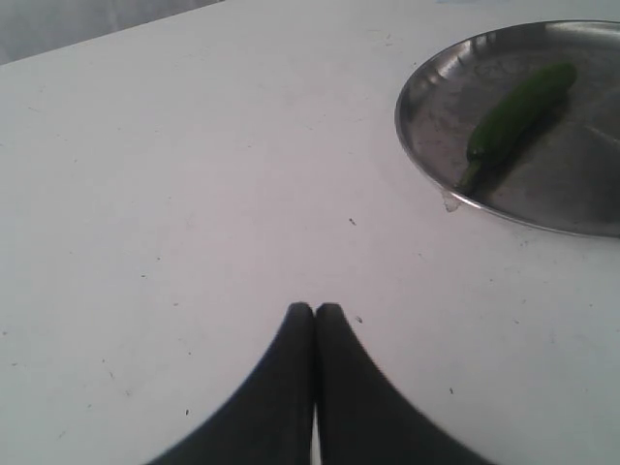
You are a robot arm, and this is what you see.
From where this photo was taken, how far away is point <507, 360> (inches)? Tell me briefly. -> 8.7 inches.
Judging from the image, how far is point <176, 173> from point <383, 194> (inches)? Tell me briefly. -> I get 6.6 inches.
What distance separates point <121, 179> from the camera (inches)? Tell me briefly. -> 15.3 inches from the camera.
